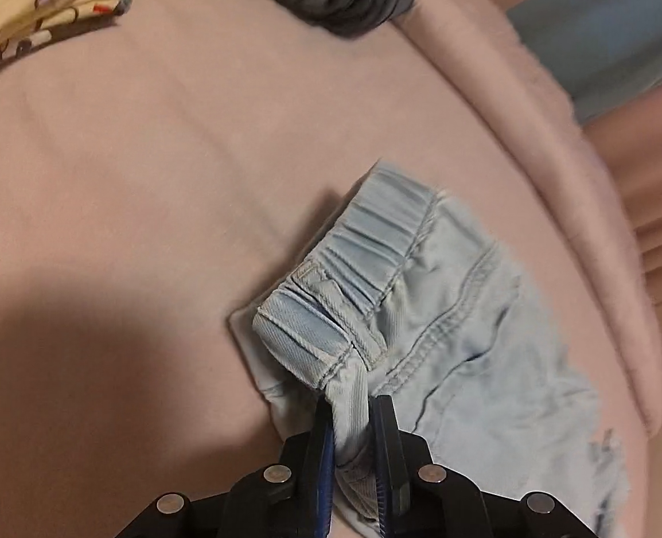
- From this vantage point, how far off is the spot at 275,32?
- 21.3 centimetres.
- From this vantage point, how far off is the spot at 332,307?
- 12.1 centimetres.
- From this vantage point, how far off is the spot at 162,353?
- 9.9 centimetres.
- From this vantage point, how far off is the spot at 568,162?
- 39.3 centimetres.
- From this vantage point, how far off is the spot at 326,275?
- 13.0 centimetres.
